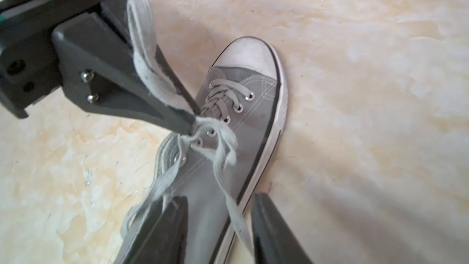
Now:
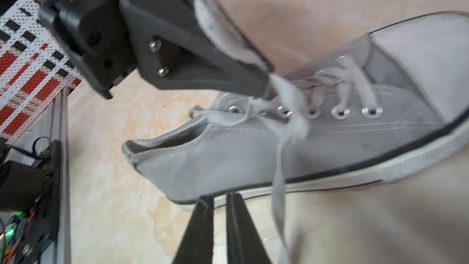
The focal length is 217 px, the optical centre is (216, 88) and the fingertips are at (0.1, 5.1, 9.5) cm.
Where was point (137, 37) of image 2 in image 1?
[68, 66]
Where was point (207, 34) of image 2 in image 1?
[143, 81]
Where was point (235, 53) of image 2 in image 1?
[167, 100]
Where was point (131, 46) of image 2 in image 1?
[59, 71]
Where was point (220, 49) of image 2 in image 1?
[154, 95]
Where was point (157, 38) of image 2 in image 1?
[89, 70]
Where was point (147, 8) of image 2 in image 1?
[84, 46]
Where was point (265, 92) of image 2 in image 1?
[191, 131]
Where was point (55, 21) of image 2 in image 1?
out of view
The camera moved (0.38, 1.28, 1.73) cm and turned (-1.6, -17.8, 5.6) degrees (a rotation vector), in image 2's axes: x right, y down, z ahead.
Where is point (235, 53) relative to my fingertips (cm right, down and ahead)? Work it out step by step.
Same point in image 1: (167, 100)
Lens distortion: small, but non-square pixels can throw off triangulation
Depth ≈ 10.2 cm
Right of the camera = (x − centre x) × depth / focal length = (235 − 216) × 10.2 / 217 = 0.9 cm
Down from the camera = (y − centre y) × depth / focal length = (53 − 88) × 10.2 / 217 = -1.6 cm
From the fingertips = (right, down, depth) − fingertips = (0.9, -1.6, 10.2) − (0.1, 5.1, 9.5) = (0.8, -6.7, 0.7) cm
If I closed now, would that point be between the fingertips? no
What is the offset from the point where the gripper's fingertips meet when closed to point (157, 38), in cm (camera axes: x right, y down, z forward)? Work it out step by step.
Same point in image 1: (89, 70)
Lens distortion: small, but non-square pixels can throw off triangulation
Depth ≈ 11.7 cm
Right of the camera ≈ -3.2 cm
Down from the camera ≈ -2.5 cm
From the fingertips = (right, down, depth) − fingertips = (-3.2, -2.5, 11.7) − (0.1, 5.1, 9.5) = (-3.3, -7.6, 2.2) cm
If I closed now, would that point be between the fingertips? no
